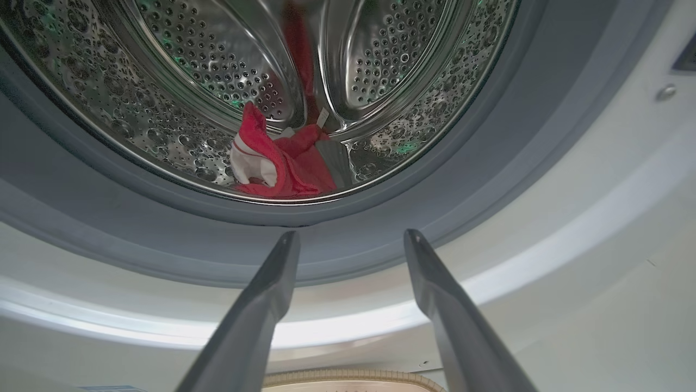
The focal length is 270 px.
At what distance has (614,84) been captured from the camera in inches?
4.13

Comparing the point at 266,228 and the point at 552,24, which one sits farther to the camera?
the point at 266,228

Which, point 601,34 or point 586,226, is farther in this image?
point 586,226

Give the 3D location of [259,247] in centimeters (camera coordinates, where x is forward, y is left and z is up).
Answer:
(17.2, 5.8, -2.6)

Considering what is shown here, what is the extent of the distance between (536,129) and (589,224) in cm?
7.0

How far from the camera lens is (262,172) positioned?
0.211 m

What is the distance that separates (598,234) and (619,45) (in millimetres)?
109

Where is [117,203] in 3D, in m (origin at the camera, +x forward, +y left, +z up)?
(0.147, 0.133, 0.002)

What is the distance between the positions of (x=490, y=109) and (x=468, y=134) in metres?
0.019

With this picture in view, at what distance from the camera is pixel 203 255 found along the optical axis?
158 mm

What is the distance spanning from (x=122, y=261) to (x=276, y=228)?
88mm

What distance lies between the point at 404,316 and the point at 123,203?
20.9cm

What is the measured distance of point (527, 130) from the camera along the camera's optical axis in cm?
13.4

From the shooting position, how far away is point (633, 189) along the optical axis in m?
0.130

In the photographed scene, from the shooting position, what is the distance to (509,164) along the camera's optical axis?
0.142 meters

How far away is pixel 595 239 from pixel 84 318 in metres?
0.330

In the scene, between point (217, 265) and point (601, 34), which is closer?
point (601, 34)

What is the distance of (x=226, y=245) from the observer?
165mm

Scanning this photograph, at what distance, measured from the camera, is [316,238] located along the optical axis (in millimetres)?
184

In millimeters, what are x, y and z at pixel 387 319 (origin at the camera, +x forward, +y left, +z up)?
(221, -32, -94)

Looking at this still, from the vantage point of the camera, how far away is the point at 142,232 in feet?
0.488
